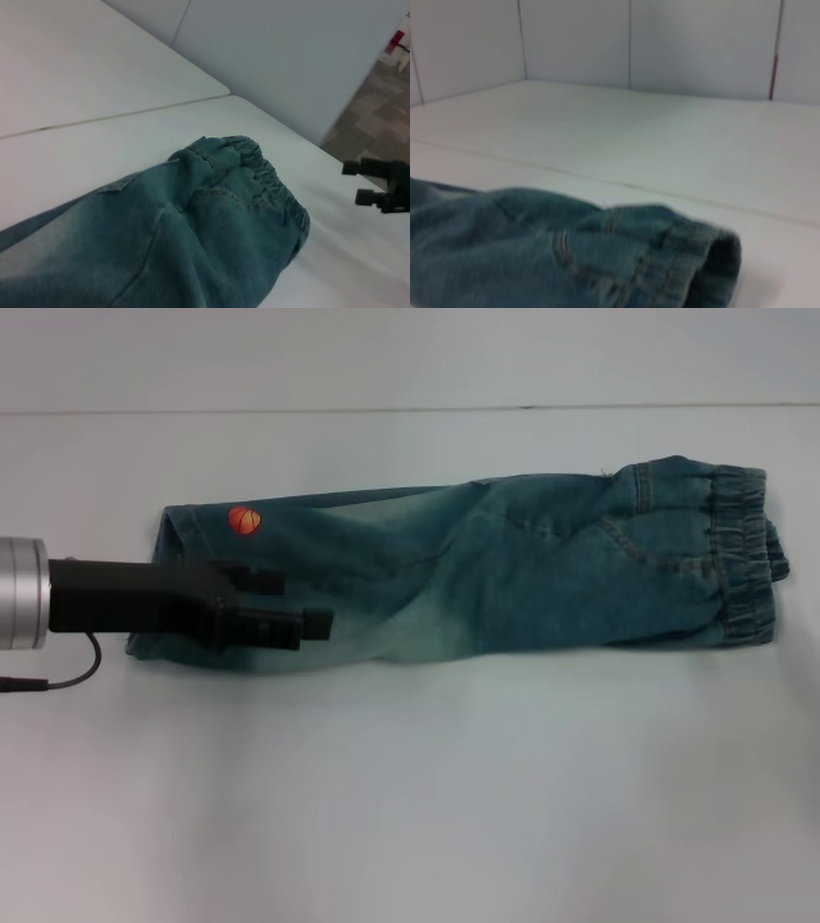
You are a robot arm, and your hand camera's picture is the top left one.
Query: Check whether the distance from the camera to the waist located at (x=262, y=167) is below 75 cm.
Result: yes
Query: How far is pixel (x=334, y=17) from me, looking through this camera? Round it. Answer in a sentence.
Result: It's 80 cm away.
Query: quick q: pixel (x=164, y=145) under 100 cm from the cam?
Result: yes
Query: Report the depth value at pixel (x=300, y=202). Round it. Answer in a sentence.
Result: The camera is 62 cm from pixel (x=300, y=202).
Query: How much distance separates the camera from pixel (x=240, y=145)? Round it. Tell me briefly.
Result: Estimated at 55 cm.
